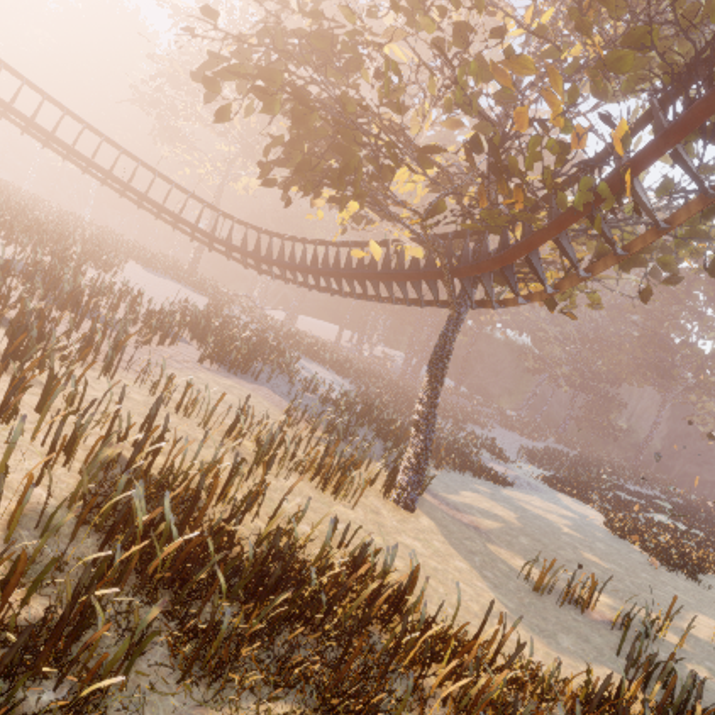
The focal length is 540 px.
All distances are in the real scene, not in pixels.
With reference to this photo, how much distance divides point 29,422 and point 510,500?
2085 centimetres

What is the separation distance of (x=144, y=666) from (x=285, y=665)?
1.97 m

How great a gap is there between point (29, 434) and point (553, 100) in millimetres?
10675

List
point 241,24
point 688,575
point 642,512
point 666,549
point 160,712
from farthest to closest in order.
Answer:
point 241,24, point 642,512, point 666,549, point 688,575, point 160,712

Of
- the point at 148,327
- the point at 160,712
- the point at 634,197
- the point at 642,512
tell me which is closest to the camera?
the point at 160,712

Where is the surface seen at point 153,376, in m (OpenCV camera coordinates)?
(-5.24, 0.55, 13.56)

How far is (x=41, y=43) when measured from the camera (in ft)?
255

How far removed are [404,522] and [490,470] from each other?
15.8 metres

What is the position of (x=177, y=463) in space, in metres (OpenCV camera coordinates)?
(-3.57, 2.12, 10.34)

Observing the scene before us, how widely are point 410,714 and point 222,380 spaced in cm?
1332

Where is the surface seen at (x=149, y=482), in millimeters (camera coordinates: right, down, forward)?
(-3480, 2106, 8714)

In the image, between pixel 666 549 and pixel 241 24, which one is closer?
pixel 666 549

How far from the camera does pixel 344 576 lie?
9.25 meters

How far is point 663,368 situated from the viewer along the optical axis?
55.9m

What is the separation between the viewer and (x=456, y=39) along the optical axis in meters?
12.9

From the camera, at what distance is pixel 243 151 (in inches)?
1687

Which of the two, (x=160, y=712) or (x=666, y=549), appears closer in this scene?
(x=160, y=712)

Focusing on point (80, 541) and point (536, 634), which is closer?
point (80, 541)

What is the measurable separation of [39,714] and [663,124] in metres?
12.7

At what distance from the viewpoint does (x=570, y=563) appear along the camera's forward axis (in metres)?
17.9

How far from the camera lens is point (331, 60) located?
13.1 metres

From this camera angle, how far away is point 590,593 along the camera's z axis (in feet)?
45.3

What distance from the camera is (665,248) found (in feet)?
49.9
